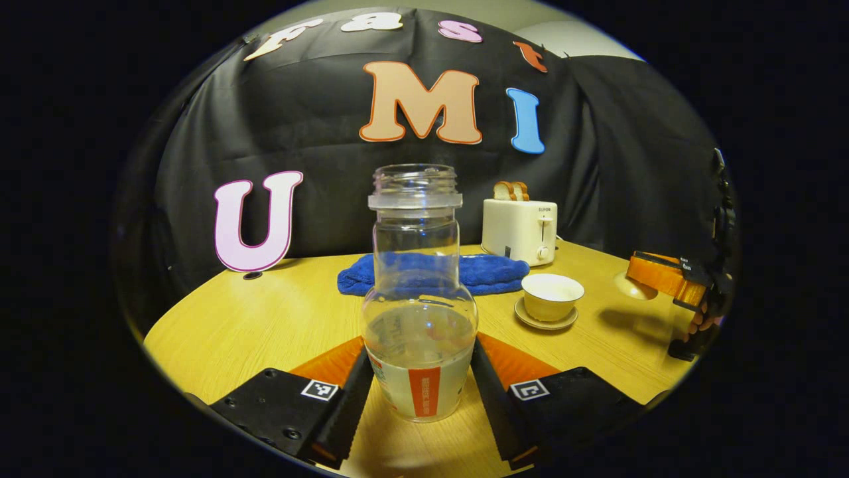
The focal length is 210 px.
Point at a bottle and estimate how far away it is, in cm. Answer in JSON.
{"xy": [420, 309], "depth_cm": 8.5}
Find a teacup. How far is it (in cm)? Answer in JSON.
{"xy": [552, 291], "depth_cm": 23.4}
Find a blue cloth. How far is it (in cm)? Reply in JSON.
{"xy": [491, 273], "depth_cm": 33.4}
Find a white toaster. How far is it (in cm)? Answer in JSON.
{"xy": [520, 221], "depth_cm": 39.8}
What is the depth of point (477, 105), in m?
0.501
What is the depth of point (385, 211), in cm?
8.1
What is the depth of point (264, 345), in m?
0.176
